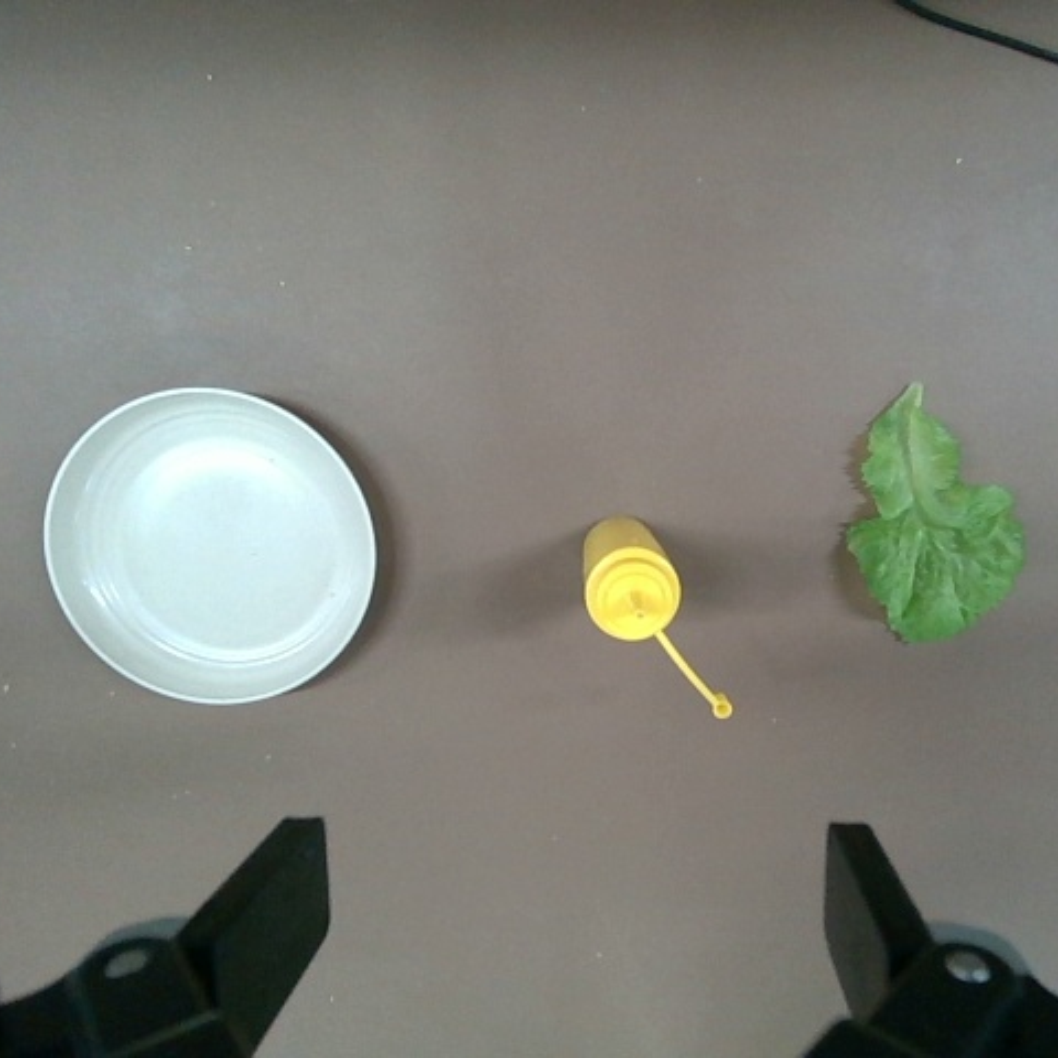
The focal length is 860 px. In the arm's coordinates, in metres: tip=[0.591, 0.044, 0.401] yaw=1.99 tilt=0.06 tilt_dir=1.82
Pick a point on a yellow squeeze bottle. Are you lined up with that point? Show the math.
Yellow squeeze bottle: pixel (631, 583)
Spot straight below the gripper: (583, 570)
Error right in the picture: about 0.024 m
Error up in the picture: about 0.004 m
Picture right, in the arm's axes = (cos(yaw), sin(yaw)) = (cos(1.99), sin(1.99)) = (-0.407, 0.913)
Picture up, in the arm's axes = (-sin(yaw), cos(yaw)) = (-0.913, -0.407)
Move = error right * picture right + error up * picture up = 0.024 * (-0.407, 0.913) + 0.004 * (-0.913, -0.407) = (-0.013, 0.020) m
Goal = tip + move = (0.591, 0.044) + (-0.013, 0.020) = (0.578, 0.064) m
Length of the move = sqrt((-0.013)^2 + 0.020^2) = 0.024 m
Lined up (within 0.02 m)? 0.024 >= 0.02, so no
